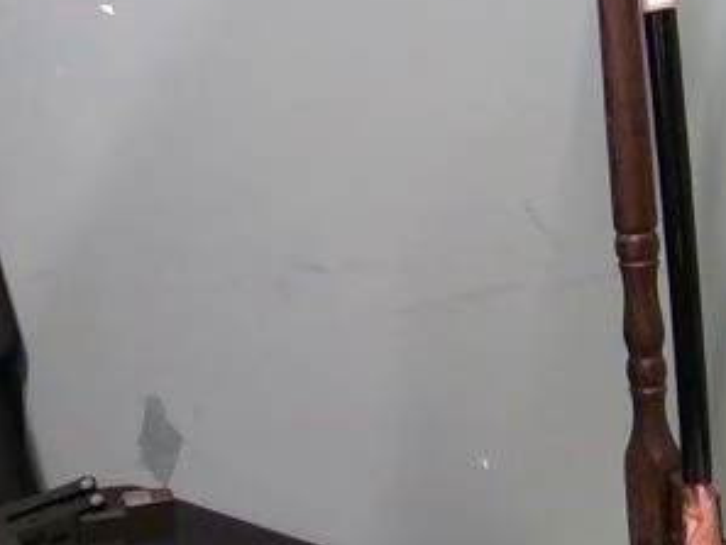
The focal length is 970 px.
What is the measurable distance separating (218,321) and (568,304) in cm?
27.8

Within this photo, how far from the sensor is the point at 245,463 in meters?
0.662

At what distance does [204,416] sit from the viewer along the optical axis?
2.259 ft

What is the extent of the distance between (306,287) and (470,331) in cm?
12.5

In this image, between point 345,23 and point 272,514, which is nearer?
point 345,23

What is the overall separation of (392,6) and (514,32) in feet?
0.251

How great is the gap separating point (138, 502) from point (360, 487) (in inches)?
10.69

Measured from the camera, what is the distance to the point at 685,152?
274 mm

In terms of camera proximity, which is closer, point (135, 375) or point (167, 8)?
point (167, 8)

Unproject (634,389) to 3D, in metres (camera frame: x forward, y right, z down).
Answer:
(0.311, 0.086, 0.038)

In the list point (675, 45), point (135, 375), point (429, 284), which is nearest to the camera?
point (675, 45)

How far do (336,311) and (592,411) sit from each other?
0.570 ft

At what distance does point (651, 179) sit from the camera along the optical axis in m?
0.292

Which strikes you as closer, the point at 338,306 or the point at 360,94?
the point at 360,94

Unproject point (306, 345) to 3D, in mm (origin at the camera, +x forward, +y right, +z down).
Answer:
(593, -35, 46)

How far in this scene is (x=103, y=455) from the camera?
811mm

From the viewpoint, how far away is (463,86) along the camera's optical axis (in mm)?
476

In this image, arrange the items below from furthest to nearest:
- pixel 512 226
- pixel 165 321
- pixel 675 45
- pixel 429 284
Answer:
pixel 165 321, pixel 429 284, pixel 512 226, pixel 675 45

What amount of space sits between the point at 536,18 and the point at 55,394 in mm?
593

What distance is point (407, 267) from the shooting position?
523mm

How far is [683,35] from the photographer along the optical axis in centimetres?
39.2

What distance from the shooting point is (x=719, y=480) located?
0.413m

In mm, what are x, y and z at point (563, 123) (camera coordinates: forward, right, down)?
(440, 88, -65)
